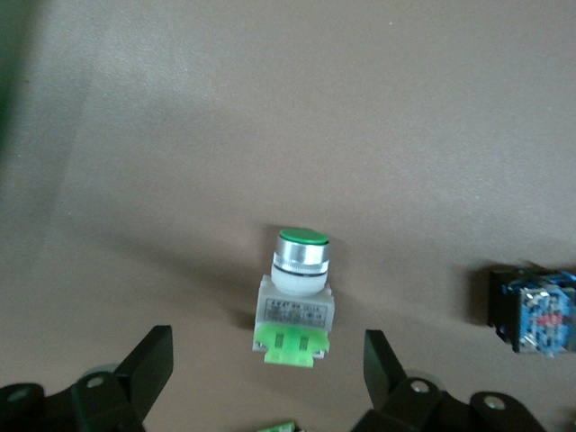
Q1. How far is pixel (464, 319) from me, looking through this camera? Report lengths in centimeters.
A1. 19.4

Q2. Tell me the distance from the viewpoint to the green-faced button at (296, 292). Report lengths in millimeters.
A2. 162

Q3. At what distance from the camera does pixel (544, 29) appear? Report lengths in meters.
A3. 0.166

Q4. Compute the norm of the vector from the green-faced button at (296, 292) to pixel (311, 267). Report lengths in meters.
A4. 0.013

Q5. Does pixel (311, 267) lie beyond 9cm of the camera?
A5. yep

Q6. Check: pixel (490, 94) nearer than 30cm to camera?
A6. yep

